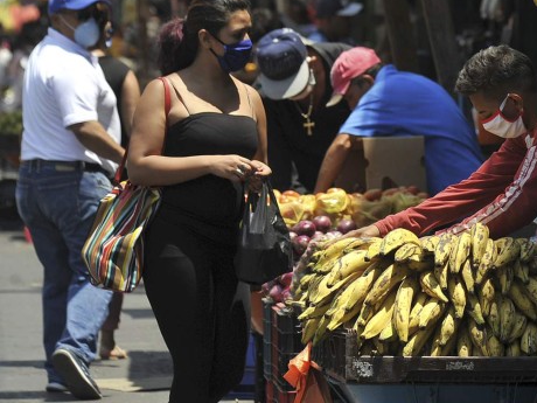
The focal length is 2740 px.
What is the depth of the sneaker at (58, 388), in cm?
1432.8
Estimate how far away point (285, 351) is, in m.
10.314
